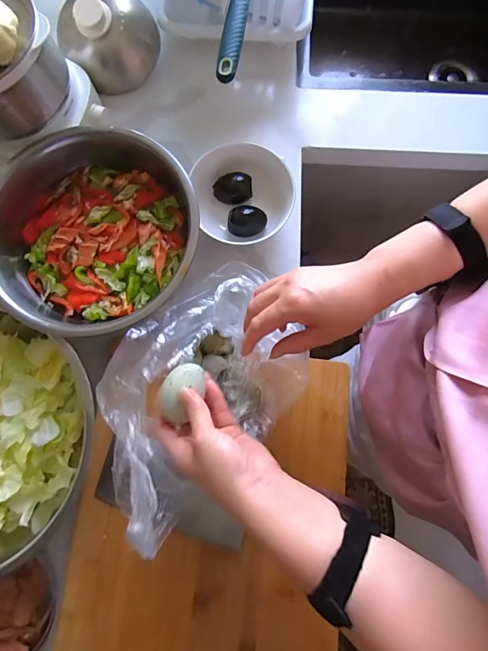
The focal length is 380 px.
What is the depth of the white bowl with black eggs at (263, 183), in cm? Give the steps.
Edge pixels: (192, 187), (294, 187)
Actual size ≈ 14.0 cm
Apparent size = 294 − 192 = 102 px
Depth = focal length × actual size ÷ apparent size = 380 × 14.0 ÷ 102 = 52.2 cm
